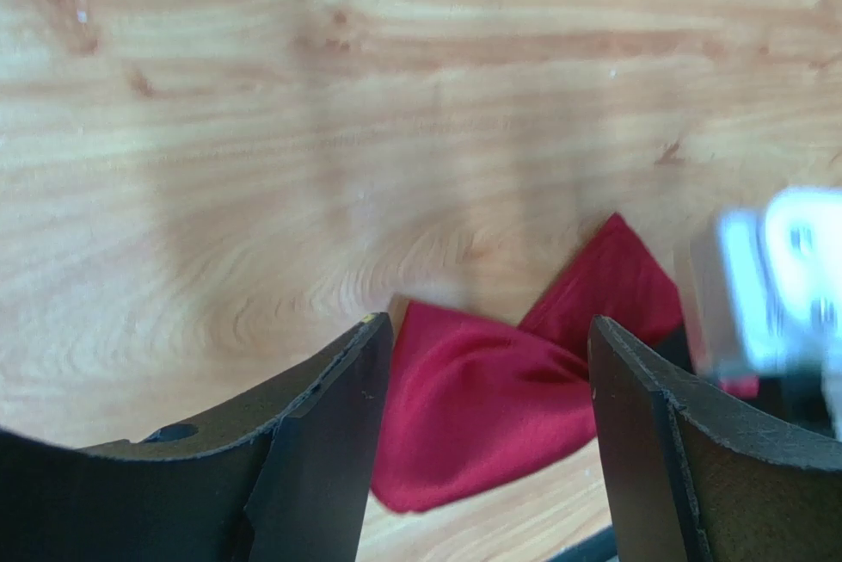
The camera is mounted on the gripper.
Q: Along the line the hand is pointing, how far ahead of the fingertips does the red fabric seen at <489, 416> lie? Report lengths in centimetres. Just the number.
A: 3.1
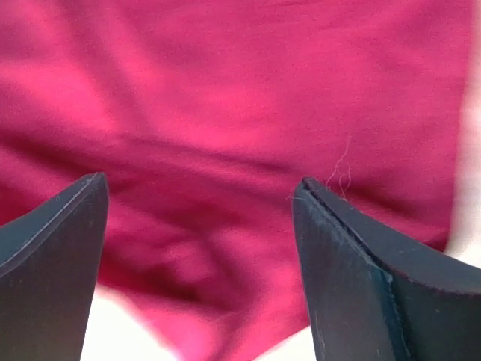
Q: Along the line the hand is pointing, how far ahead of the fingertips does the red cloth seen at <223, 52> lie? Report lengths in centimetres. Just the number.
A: 10.4
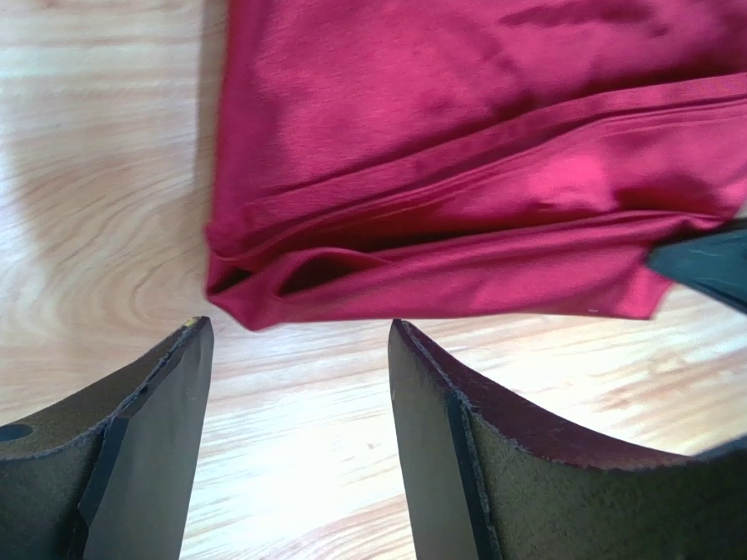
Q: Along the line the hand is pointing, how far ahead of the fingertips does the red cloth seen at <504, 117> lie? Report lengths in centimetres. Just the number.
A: 10.2
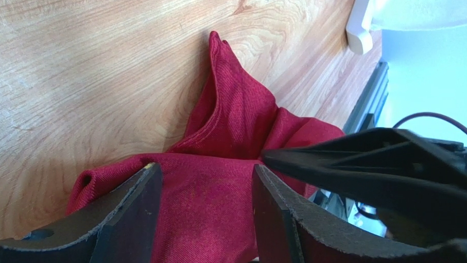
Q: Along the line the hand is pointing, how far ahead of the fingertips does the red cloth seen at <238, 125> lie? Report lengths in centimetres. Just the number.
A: 5.0
